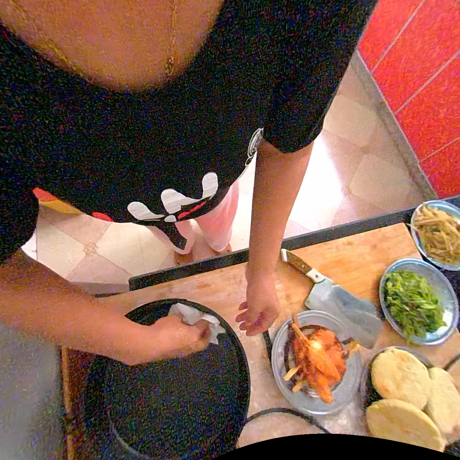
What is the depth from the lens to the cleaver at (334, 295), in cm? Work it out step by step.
Edges: (280, 257), (382, 327)
Actual size across the view ≈ 31.0 cm
Size in pixels = √((382 - 280)² + (327 - 257)²) = 124 px
Focal length ≈ 210 px
Depth = focal length × actual size / size in pixels = 210 × 31.0 / 124 = 52.5 cm
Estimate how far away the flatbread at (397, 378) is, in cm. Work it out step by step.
Edges: (371, 367), (430, 385)
Actual size across the view ≈ 13.9 cm
Size in pixels = √((430 - 371)² + (385 - 367)²) = 62 px
Depth = focal length × actual size / size in pixels = 210 × 13.9 / 62 = 47.1 cm
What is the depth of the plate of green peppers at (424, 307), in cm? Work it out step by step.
Edges: (420, 259), (420, 345)
Actual size across the view ≈ 21.5 cm
Size in pixels = 345 - 259 = 86 px
Depth = focal length × actual size / size in pixels = 210 × 21.5 / 86 = 52.5 cm
